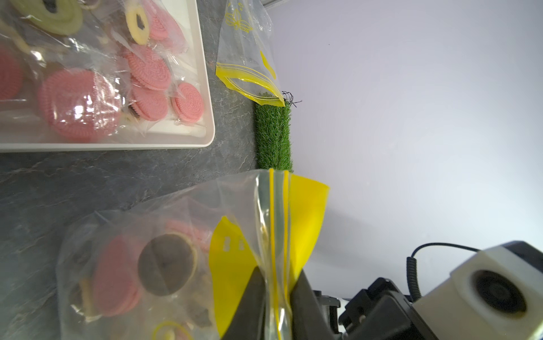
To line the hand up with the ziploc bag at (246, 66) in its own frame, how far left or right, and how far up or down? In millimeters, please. Left 49mm, up 85mm.
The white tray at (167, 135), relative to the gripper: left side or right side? Left.
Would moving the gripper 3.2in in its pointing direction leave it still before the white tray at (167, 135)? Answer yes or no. Yes.
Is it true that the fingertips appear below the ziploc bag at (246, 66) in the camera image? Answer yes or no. Yes.
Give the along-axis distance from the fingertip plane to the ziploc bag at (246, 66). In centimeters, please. 32.2cm.
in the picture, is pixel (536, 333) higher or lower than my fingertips Lower.
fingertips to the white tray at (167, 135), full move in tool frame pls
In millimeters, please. Left 120mm, up 22mm, forward 145mm.
